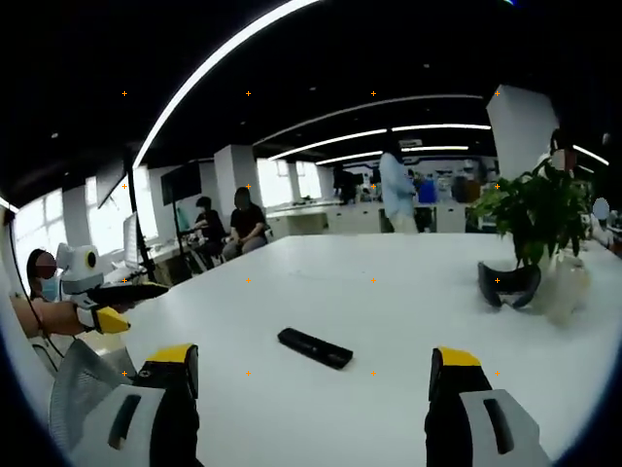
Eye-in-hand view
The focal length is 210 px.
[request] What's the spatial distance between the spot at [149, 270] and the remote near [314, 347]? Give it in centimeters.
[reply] Approx. 91.8 cm.
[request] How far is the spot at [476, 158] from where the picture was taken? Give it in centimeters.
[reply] Approx. 336.1 cm.
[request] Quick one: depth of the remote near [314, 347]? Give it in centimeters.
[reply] Approx. 31.9 cm.
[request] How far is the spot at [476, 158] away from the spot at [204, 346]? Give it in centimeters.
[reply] Approx. 564.9 cm.
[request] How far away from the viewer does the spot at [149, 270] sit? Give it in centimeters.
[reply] Approx. 76.5 cm.
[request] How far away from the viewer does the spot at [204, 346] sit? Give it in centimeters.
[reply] Approx. 35.7 cm.
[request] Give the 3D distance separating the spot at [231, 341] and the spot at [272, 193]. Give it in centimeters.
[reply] Approx. 474.3 cm.
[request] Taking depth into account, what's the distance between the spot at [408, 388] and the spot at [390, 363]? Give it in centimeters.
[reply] Approx. 6.0 cm.
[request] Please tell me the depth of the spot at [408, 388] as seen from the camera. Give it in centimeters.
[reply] Approx. 21.3 cm.
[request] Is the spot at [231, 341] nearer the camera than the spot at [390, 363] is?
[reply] Nope.
